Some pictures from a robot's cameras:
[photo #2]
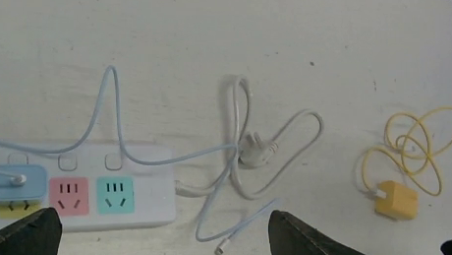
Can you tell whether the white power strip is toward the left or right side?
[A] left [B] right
A
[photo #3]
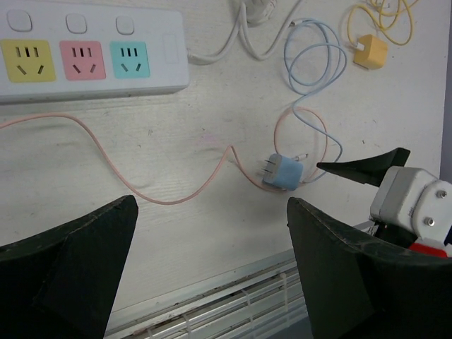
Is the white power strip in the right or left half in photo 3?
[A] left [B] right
A
